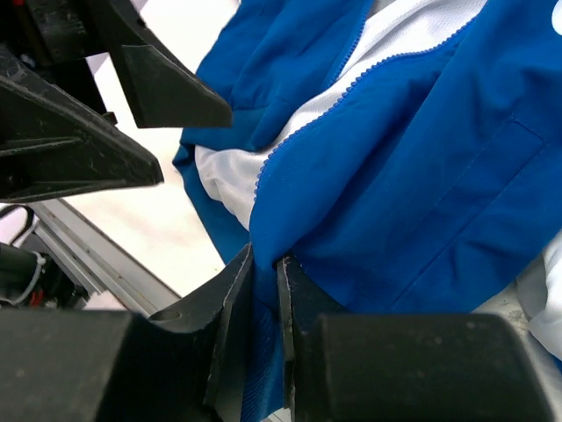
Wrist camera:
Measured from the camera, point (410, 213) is 156 millimetres away.
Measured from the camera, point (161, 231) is 353 millimetres away.
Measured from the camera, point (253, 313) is 120 millimetres away.
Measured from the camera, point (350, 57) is 286 millimetres away.
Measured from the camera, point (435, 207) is 165 millimetres away.
